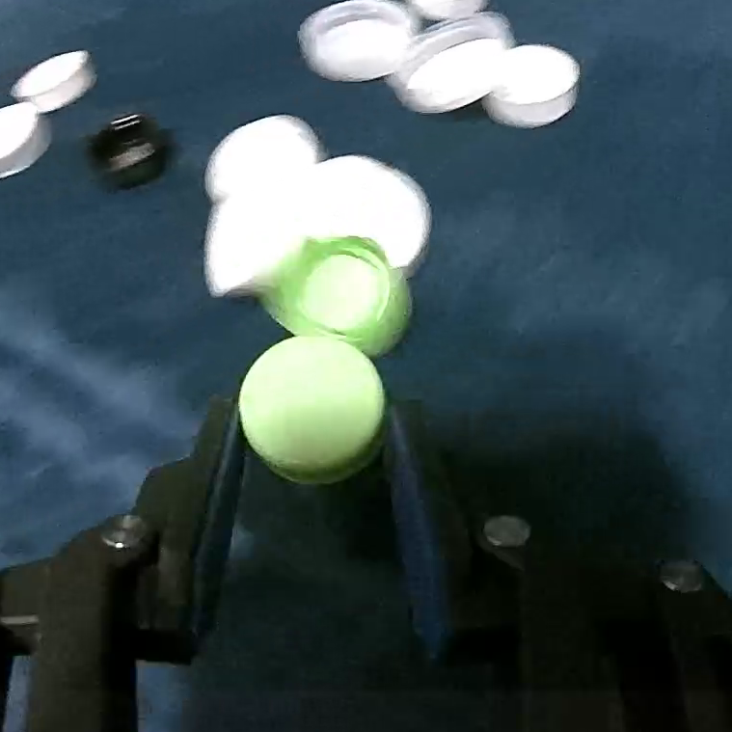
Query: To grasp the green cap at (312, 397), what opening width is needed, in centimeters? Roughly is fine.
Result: 3 cm
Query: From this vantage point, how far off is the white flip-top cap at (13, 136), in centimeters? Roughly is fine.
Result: 23 cm
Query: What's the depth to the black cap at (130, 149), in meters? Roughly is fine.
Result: 0.21 m
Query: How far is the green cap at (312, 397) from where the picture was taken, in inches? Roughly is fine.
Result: 5 in
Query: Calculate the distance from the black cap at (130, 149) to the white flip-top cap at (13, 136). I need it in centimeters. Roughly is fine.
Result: 7 cm
